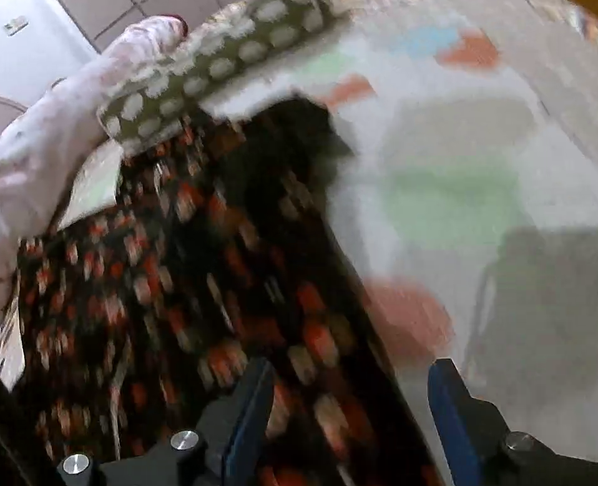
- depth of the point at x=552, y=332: 150 mm.
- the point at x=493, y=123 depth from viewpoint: 247 mm.
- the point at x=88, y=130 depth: 738 mm.
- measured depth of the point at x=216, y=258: 242 mm.
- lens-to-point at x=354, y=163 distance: 294 mm.
